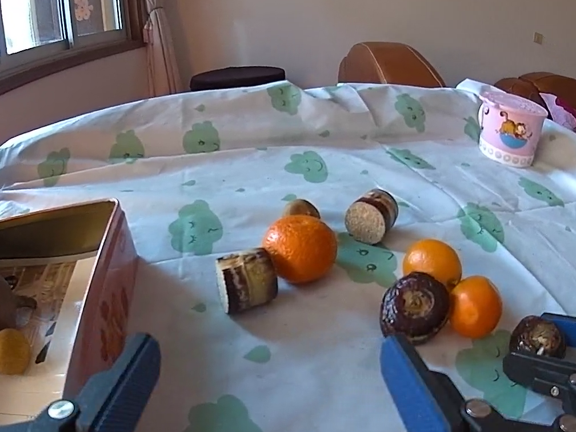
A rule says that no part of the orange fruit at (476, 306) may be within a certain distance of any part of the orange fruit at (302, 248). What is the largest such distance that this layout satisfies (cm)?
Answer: 7.3 centimetres.
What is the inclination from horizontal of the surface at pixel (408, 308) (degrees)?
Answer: 25 deg.
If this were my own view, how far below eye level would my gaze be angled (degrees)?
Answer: 32 deg.
